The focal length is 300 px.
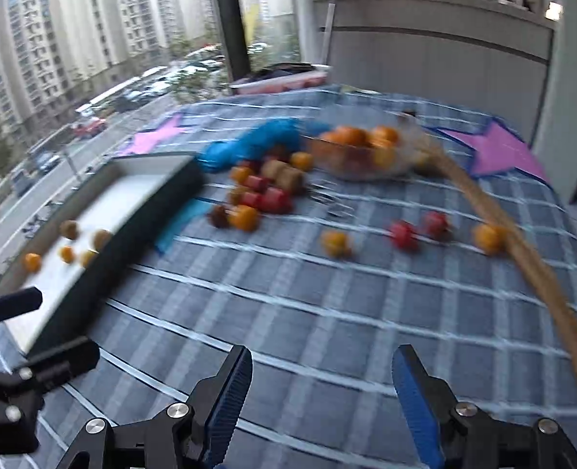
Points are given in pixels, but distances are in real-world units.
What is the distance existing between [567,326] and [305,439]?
7.27 inches

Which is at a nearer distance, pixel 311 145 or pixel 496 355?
pixel 496 355

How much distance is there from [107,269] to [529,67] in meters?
1.550

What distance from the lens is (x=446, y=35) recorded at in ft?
3.244

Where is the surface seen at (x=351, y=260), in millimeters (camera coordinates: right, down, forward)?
(46, 18, 214)

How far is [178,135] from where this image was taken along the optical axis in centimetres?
50.2

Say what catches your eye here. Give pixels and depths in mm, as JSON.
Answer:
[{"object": "long wooden stick", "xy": [547, 285], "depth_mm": 152}, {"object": "blue bag", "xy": [251, 144], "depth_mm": 324}]

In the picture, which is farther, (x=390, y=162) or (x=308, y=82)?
(x=308, y=82)

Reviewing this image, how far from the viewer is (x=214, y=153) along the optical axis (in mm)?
354

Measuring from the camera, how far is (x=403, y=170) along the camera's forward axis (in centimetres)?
27.7

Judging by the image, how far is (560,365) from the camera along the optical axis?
0.379 feet

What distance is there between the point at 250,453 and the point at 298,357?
0.209ft

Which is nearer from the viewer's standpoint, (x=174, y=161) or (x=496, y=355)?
(x=496, y=355)

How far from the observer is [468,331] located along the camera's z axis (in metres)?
0.154

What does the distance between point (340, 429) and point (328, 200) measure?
0.196 m

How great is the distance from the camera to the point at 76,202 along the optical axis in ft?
1.205

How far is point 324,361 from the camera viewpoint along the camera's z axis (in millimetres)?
160

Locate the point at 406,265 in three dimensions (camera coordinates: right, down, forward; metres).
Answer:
(0.085, 0.021, 0.202)
